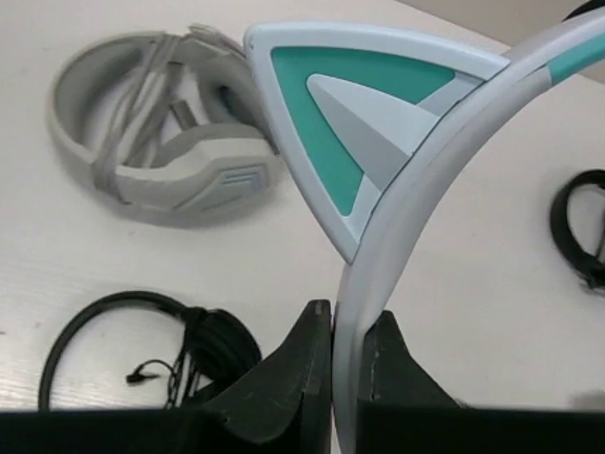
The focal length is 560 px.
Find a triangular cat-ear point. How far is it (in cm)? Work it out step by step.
Location: (360, 111)
Edge pixels: (255, 25), (415, 151)
Apparent size = sqrt((415 - 255)**2 + (151 - 25)**2) = 204 px
Actual size ~ 3.9 cm
Distance = focal length * actual size / apparent size = 560 * 3.9 / 204 = 10.7 cm
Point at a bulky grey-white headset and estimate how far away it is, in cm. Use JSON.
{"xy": [163, 127], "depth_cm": 56.0}
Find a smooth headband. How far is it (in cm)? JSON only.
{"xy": [474, 103], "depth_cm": 11.0}
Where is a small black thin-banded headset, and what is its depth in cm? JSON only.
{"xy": [214, 338], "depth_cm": 44.7}
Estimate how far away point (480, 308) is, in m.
0.63
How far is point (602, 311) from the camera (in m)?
0.70
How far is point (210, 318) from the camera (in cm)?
46.0
